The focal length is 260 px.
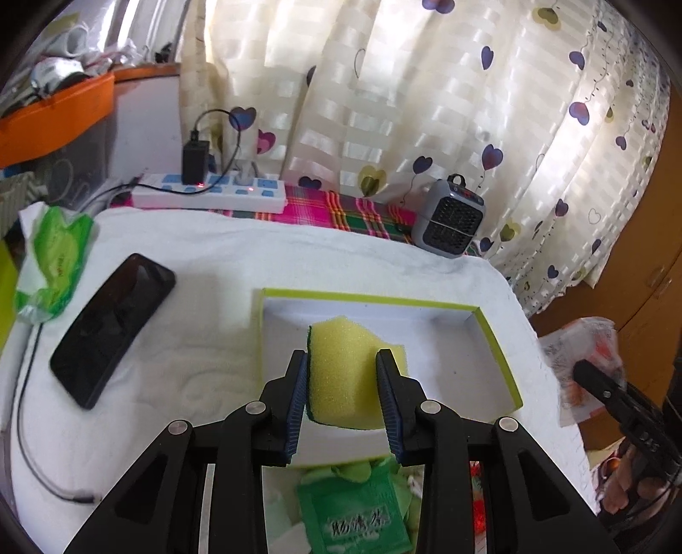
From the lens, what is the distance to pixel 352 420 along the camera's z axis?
0.342 ft

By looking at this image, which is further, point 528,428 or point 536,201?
point 536,201

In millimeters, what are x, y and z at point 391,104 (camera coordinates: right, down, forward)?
(91, -329, 375)

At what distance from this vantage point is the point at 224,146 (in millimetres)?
363

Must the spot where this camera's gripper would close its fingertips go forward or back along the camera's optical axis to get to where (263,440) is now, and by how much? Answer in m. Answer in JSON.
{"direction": "back", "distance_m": 0.064}

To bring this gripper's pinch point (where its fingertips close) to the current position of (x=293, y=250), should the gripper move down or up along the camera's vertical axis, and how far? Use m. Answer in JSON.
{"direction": "up", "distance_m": 0.084}

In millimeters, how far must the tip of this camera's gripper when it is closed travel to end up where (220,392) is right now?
121

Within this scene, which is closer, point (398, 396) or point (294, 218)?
point (398, 396)

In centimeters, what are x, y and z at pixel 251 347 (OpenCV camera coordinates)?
(-7.9, 5.2, 22.1)

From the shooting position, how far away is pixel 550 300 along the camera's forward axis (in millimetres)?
785

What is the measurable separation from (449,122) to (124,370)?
23.10 inches

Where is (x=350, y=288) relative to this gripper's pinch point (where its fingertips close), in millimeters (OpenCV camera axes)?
(12, -36, 182)

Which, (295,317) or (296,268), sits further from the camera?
(296,268)

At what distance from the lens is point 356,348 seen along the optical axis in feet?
0.368

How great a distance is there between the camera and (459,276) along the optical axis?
42.4 cm

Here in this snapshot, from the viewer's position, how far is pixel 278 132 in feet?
1.282

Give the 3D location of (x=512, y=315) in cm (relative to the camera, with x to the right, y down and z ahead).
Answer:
(31.6, 4.8, 40.6)

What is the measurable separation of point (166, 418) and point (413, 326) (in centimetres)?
27.2

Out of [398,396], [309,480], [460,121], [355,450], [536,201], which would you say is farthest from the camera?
[536,201]

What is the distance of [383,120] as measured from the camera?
0.395 metres

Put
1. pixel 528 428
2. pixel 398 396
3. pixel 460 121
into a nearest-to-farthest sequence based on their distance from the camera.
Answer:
pixel 398 396 → pixel 528 428 → pixel 460 121

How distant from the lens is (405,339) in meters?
0.284

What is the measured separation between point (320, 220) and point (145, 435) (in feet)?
1.250

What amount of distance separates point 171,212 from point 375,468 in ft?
1.233

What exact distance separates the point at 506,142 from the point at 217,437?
66.0cm

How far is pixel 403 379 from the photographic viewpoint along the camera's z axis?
0.096 metres

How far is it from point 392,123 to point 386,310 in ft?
1.142
